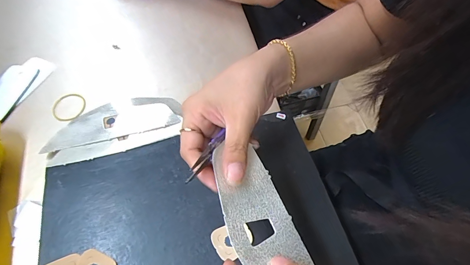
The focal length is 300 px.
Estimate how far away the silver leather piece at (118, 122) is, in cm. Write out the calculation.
Edge pixels: (40, 150), (180, 118)
True span ≈ 18.8 cm
Span in pixels = √((180 − 40)² + (150 − 118)²) = 144 px
Depth = focal length × true span / span in pixels = 300 × 18.8 / 144 = 39.2 cm
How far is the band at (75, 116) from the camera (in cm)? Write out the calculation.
Edge pixels: (52, 107), (85, 107)
True span ≈ 4.8 cm
Span in pixels = 85 − 52 = 33 px
Depth = focal length × true span / span in pixels = 300 × 4.8 / 33 = 43.6 cm
